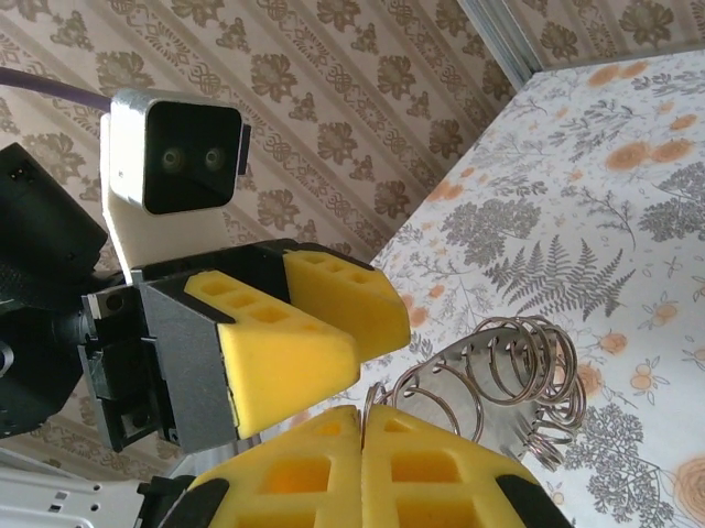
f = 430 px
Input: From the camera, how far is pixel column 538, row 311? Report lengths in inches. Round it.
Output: Close to 16 in.
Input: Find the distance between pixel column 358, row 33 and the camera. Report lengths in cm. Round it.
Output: Pixel column 358, row 33 sits about 65 cm away.
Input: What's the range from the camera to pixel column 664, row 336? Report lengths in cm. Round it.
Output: 32 cm or so.
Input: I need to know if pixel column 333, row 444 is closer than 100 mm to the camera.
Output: Yep
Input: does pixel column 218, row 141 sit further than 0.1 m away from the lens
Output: Yep
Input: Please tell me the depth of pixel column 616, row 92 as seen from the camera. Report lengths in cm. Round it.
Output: 53 cm, roughly.
